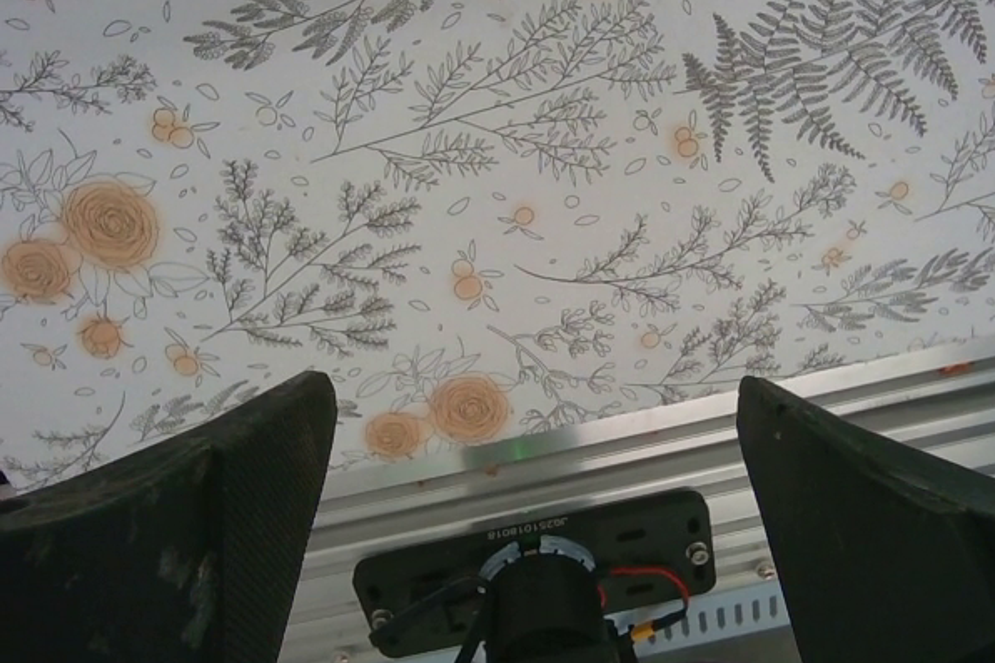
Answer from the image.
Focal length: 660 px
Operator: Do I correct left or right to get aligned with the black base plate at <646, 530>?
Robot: right
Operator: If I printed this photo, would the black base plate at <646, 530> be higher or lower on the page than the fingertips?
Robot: lower
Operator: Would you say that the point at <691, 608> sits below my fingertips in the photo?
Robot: yes
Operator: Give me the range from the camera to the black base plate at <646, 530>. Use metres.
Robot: 0.357 m
